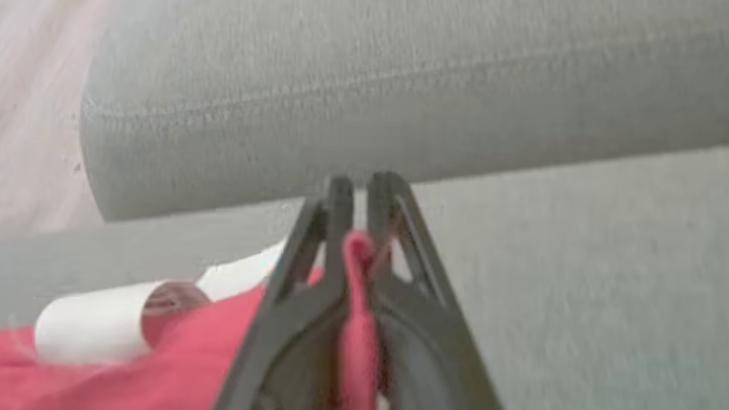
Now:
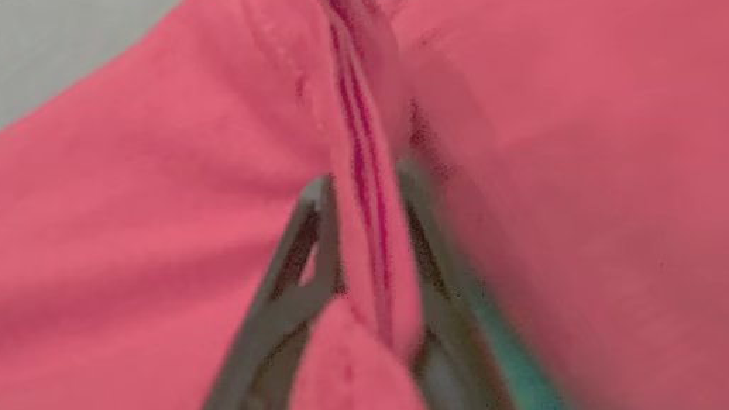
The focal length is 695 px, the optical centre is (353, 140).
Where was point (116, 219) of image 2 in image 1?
out of view
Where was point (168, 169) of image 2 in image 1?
out of view
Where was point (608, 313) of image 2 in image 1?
out of view
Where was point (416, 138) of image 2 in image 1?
out of view
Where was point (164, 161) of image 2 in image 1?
out of view
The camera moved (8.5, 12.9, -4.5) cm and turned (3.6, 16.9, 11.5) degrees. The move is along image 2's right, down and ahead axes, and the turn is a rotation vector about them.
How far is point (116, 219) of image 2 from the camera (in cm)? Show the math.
Same point in image 1: out of view, so can't triangulate
Depth by eye ≈ 13.6 cm
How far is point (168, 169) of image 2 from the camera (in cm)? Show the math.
Same point in image 1: out of view, so can't triangulate
Depth by eye ≈ 13.6 cm
